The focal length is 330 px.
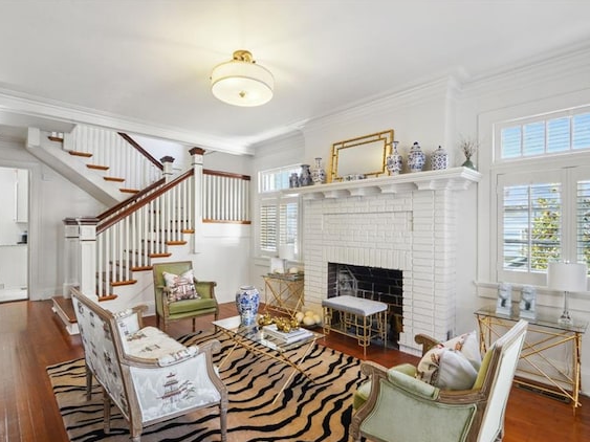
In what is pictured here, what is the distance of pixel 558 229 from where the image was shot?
3082 millimetres

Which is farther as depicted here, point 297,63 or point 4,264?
point 4,264

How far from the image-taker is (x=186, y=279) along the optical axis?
4333mm

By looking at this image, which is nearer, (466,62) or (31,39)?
(31,39)

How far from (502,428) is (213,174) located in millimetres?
5113

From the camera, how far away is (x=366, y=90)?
3.81m

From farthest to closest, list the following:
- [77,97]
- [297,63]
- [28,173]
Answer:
[28,173], [77,97], [297,63]

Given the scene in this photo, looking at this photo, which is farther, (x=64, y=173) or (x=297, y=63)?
(x=64, y=173)

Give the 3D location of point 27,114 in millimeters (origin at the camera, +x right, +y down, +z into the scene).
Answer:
(-3273, -1302, 3863)

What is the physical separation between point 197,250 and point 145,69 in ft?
10.0

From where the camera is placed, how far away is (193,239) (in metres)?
5.47

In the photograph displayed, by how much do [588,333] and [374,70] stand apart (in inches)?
119

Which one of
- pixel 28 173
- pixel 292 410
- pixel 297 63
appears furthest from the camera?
pixel 28 173

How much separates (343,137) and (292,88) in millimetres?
1099

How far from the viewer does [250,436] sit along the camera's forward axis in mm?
2209

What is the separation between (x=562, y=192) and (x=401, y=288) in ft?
6.04

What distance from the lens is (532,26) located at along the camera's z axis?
265 centimetres

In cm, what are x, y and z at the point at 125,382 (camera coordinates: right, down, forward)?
(-95, 90, 178)

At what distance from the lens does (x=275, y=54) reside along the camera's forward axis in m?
2.96

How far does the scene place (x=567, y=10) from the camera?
97.1 inches

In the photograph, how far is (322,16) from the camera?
2.42 metres

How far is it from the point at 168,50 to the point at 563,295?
4128mm

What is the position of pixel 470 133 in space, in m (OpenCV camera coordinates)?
(1.87, -0.94, 3.62)
